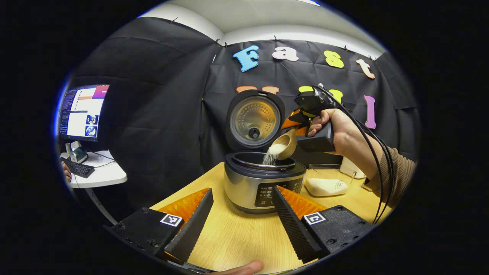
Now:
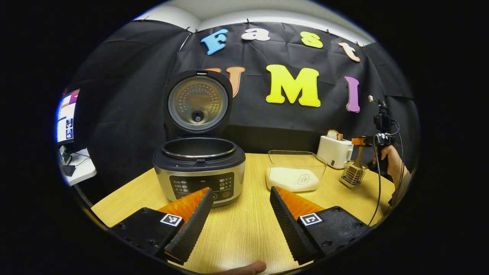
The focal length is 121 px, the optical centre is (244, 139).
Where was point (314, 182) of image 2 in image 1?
[345, 187]
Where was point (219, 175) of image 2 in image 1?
[293, 181]
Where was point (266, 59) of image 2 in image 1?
[298, 80]
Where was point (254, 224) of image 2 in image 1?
hidden
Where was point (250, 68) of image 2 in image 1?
[284, 89]
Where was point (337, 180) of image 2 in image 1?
[359, 186]
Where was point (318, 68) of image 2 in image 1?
[341, 89]
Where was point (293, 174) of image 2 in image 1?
[332, 182]
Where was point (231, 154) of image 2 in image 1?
[294, 165]
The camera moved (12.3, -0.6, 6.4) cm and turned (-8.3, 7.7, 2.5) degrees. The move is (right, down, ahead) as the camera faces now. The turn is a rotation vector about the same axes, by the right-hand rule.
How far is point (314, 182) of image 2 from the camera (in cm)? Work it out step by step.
Same point in image 1: (345, 187)
Lens distortion: too large to triangulate
Depth: about 29.1 cm
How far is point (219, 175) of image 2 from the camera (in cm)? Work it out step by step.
Same point in image 1: (293, 181)
Lens distortion: too large to triangulate
Depth: about 19.4 cm
